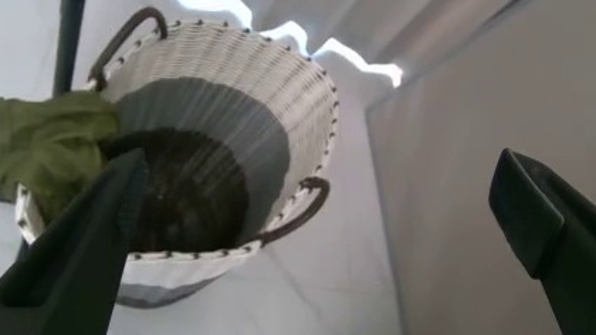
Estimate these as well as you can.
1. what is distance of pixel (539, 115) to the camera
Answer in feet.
approximately 3.4 feet
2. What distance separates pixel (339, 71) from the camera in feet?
approximately 5.0 feet
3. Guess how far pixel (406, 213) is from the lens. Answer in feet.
approximately 4.2 feet
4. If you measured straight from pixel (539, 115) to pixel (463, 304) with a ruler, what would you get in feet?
approximately 1.5 feet
